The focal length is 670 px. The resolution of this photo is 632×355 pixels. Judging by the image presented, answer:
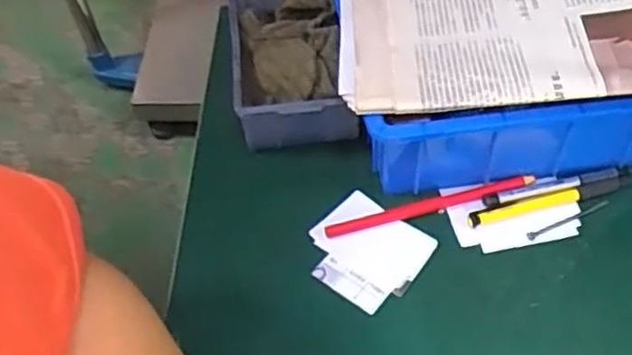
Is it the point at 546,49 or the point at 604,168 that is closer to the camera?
the point at 546,49

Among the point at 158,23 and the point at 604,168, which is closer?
the point at 604,168

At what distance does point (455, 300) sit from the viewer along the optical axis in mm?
456

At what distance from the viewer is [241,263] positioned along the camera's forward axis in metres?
0.497

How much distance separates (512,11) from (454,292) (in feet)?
0.680

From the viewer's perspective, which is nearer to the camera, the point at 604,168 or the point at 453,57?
the point at 453,57

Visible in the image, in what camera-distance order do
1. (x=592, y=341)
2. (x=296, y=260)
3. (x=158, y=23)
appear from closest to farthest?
1. (x=592, y=341)
2. (x=296, y=260)
3. (x=158, y=23)

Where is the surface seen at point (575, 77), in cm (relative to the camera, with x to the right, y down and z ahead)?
(17.0, -6.6, 42.6)

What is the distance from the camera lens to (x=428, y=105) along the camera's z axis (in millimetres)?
432

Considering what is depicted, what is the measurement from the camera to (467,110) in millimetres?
440

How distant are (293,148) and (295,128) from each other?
0.99 inches

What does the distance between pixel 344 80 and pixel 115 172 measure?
1195mm

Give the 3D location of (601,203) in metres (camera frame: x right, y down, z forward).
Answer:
(0.218, 0.019, 0.492)

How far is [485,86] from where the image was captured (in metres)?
0.434

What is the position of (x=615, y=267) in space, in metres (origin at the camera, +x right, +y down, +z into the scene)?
(0.217, 0.065, 0.465)

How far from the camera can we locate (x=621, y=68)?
426 millimetres

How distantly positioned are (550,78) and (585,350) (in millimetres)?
182

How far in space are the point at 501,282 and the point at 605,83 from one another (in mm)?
153

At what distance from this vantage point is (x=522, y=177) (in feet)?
1.655

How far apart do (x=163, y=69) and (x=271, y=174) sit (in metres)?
1.191

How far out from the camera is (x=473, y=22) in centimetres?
47.5

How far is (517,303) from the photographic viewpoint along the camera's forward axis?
0.451 metres

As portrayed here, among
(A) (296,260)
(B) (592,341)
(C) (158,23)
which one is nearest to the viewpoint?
(B) (592,341)
